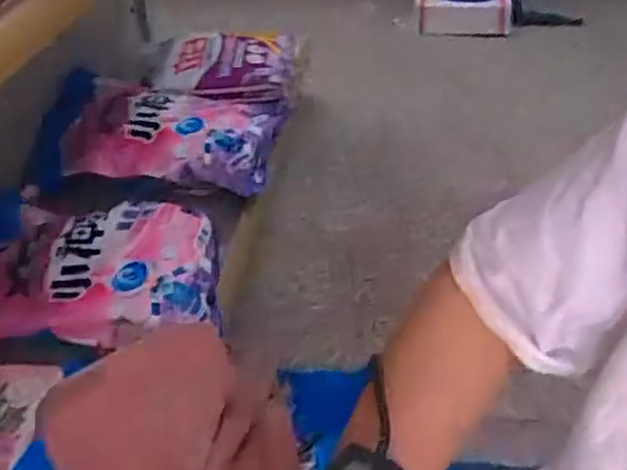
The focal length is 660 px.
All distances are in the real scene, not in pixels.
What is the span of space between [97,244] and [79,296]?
0.093 meters

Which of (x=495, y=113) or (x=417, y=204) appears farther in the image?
(x=495, y=113)

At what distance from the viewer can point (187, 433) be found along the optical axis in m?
0.397

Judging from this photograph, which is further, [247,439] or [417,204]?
[417,204]

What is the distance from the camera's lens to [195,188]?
1.045 metres

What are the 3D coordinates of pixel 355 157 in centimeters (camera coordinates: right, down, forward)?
(9.6, -18.0, 150.0)

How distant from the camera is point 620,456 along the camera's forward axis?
29.4 centimetres

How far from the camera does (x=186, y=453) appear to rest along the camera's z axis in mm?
386

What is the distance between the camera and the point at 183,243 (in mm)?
905

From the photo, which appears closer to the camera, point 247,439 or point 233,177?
point 247,439

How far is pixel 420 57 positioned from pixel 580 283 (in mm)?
1702

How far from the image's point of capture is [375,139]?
4.993ft

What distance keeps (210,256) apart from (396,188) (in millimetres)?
678

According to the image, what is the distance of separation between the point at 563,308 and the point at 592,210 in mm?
51

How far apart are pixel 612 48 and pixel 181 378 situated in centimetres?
198.0

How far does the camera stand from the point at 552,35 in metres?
2.006

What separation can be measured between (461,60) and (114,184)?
1.259 metres

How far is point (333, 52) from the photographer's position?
1.904 m

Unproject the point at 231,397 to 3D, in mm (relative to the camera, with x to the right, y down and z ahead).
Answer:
(-50, 99, 416)

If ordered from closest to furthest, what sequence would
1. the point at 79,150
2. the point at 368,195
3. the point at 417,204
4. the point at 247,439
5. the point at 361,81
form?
1. the point at 247,439
2. the point at 79,150
3. the point at 417,204
4. the point at 368,195
5. the point at 361,81

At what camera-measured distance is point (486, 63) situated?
196.7 cm

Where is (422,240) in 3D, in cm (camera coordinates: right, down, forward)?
(20.6, 0.7, 124.7)

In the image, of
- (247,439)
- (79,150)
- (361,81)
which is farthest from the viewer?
(361,81)
